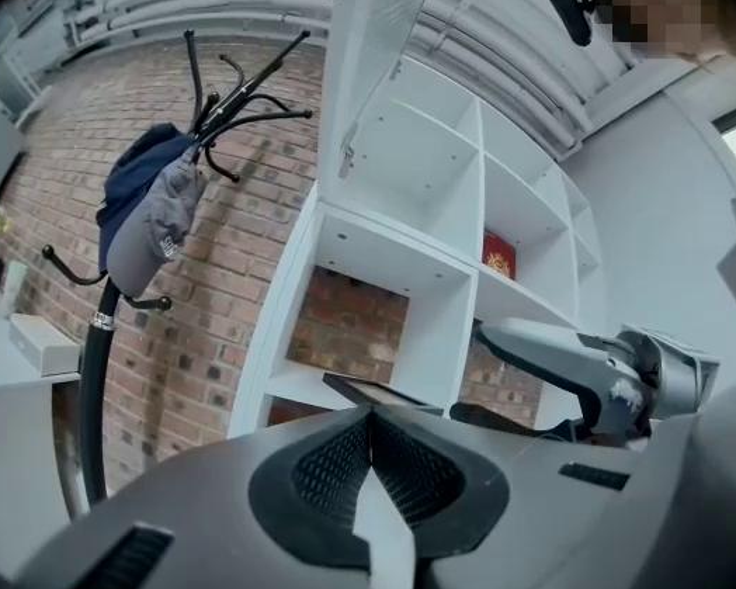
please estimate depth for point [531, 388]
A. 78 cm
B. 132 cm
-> A. 78 cm
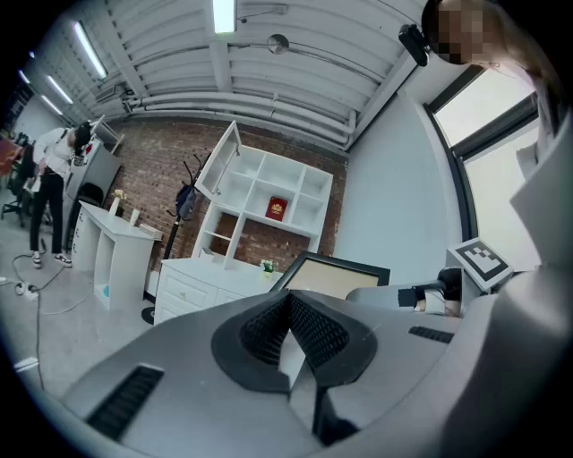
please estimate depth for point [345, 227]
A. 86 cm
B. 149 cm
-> B. 149 cm
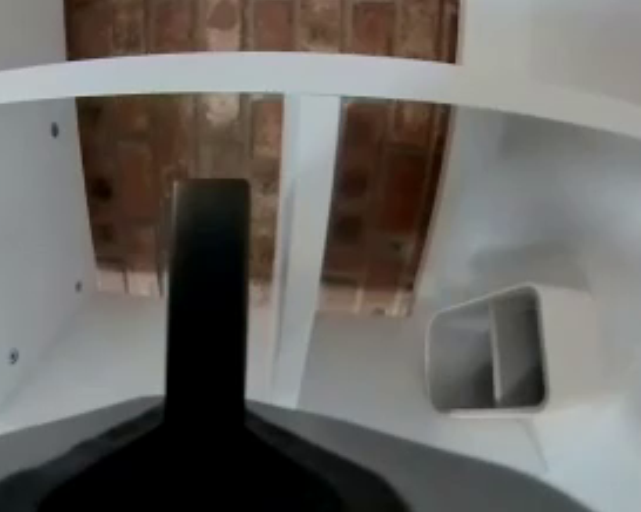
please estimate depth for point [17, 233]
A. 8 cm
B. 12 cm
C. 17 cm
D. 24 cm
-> D. 24 cm
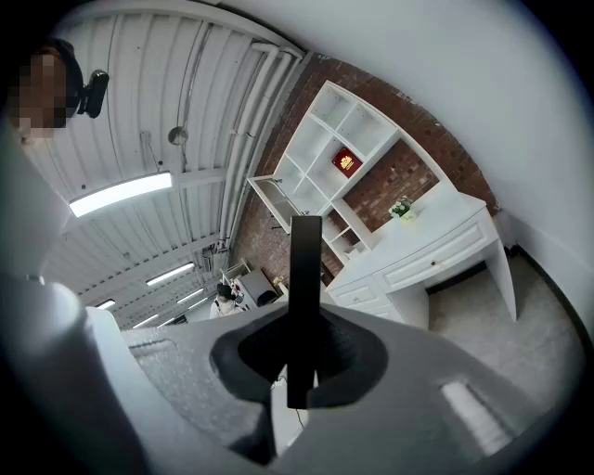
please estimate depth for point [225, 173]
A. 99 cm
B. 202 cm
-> B. 202 cm
